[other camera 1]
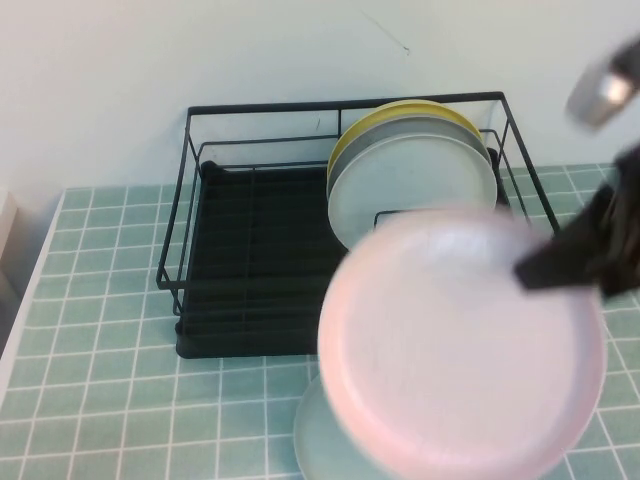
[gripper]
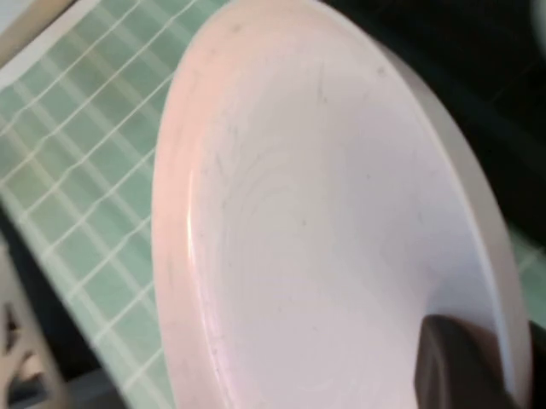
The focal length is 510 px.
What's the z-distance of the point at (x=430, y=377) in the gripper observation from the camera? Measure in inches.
It's 4.0 inches away.
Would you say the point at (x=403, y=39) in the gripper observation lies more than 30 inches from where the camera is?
no
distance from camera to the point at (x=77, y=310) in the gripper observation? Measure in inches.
I'd estimate 17.8 inches.
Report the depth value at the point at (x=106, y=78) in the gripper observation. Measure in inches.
It's about 20.4 inches away.
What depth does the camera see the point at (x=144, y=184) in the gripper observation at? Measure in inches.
Depth: 18.5 inches.
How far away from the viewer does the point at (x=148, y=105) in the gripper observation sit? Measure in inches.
I'd say 19.5 inches.
